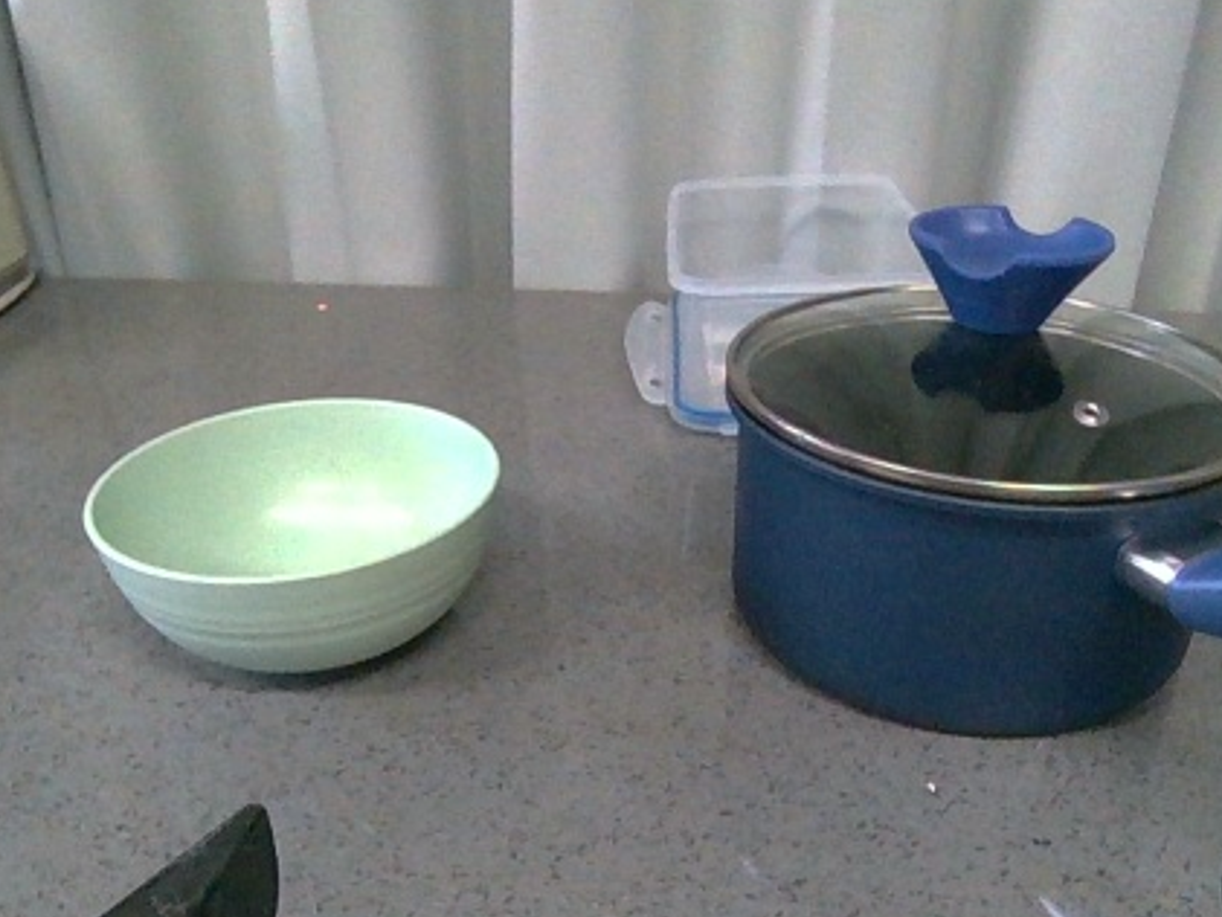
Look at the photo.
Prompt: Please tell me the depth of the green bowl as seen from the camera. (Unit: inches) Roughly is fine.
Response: 17 inches.

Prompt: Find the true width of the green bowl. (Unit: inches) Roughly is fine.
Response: 5 inches.

